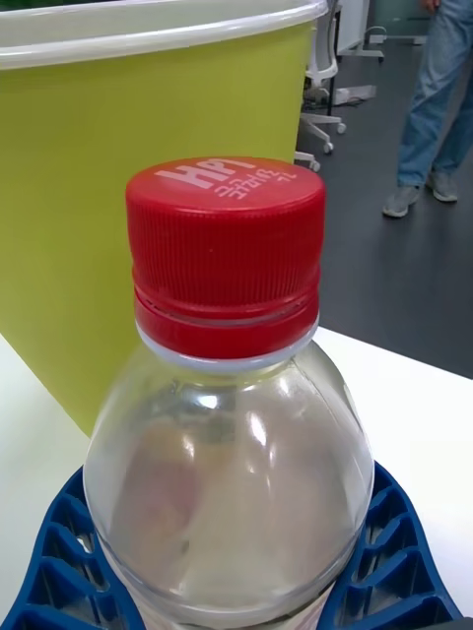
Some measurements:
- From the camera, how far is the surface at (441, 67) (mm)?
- Its depth is about 1545 mm.
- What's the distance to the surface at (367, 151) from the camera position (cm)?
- Roughly 264.9 cm from the viewpoint.
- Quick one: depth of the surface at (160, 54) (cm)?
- The surface at (160, 54) sits about 9.5 cm away.
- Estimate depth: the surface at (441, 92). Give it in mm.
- Maybe 1608 mm.
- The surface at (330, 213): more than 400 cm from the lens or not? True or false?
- false
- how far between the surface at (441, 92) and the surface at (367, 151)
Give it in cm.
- Around 106.1 cm, point to point.
